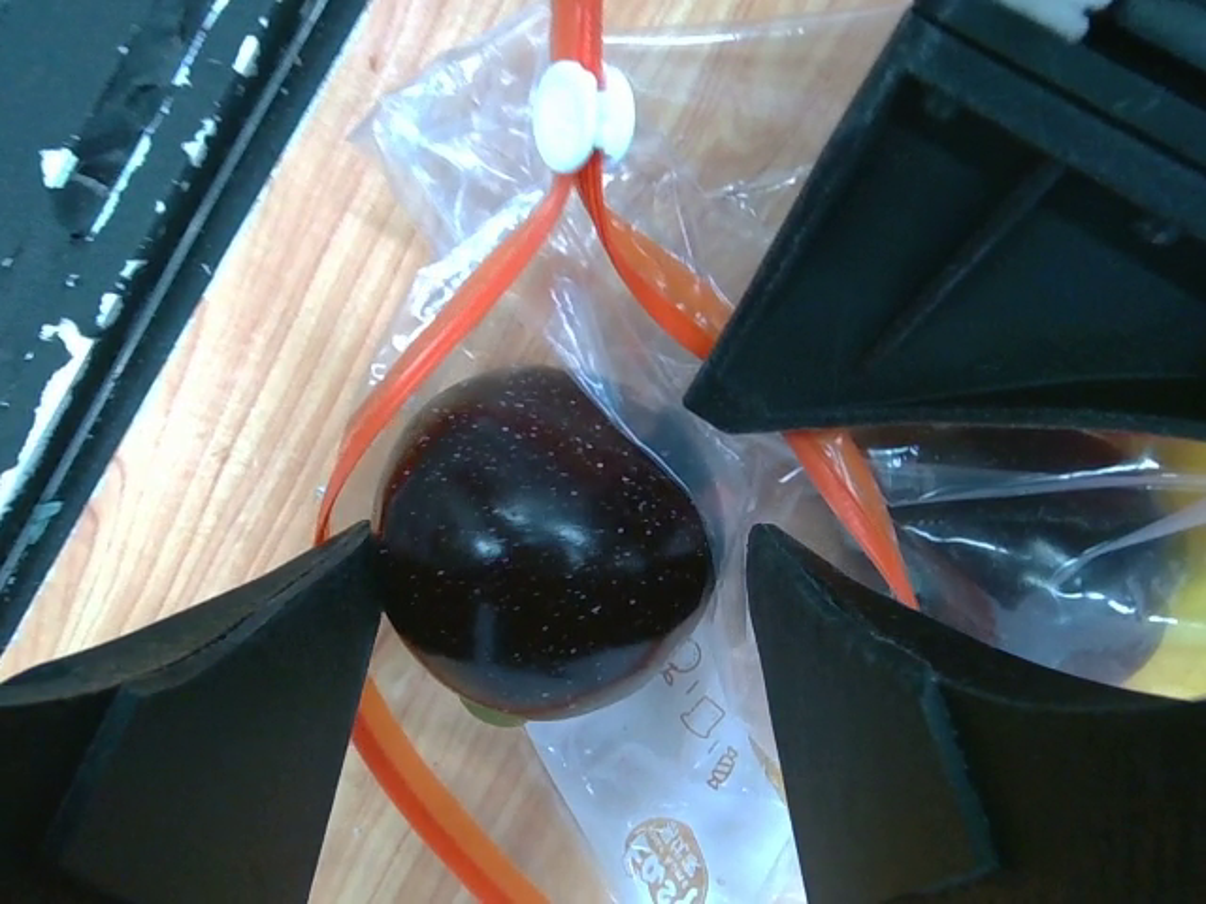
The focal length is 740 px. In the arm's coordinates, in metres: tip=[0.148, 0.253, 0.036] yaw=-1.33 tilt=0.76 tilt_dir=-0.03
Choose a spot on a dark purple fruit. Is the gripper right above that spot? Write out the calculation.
Dark purple fruit: pixel (547, 573)
Going straight down, the gripper lands at: (565, 543)
Offset right in the image: about -0.008 m
Offset up in the image: about 0.002 m
Image right, in the arm's axes = (cos(yaw), sin(yaw)) = (cos(-1.33), sin(-1.33)) = (0.238, -0.971)
Image up, in the arm's axes = (-sin(yaw), cos(yaw)) = (0.971, 0.238)
Move = offset right * image right + offset up * image up = -0.008 * (0.238, -0.971) + 0.002 * (0.971, 0.238) = (0.000, 0.008) m
Target = tip + move = (0.148, 0.253) + (0.000, 0.008) = (0.148, 0.261) m
Distance to move = sqrt(0.000^2 + 0.008^2) = 0.008 m
Lined up (within 0.02 m)? 0.008 < 0.02, so yes
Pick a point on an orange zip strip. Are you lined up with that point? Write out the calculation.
Orange zip strip: pixel (651, 272)
Going straight down, the gripper lands at: (565, 543)
Offset right in the image: about 0.016 m
Offset up in the image: about 0.054 m
Image right, in the arm's axes = (cos(yaw), sin(yaw)) = (cos(-1.33), sin(-1.33)) = (0.238, -0.971)
Image up, in the arm's axes = (-sin(yaw), cos(yaw)) = (0.971, 0.238)
Move = offset right * image right + offset up * image up = 0.016 * (0.238, -0.971) + 0.054 * (0.971, 0.238) = (0.056, -0.003) m
Target = tip + move = (0.148, 0.253) + (0.056, -0.003) = (0.204, 0.250) m
Distance to move = sqrt(0.056^2 + (-0.003)^2) = 0.056 m
Lined up (within 0.02 m)? 0.056 >= 0.02, so no
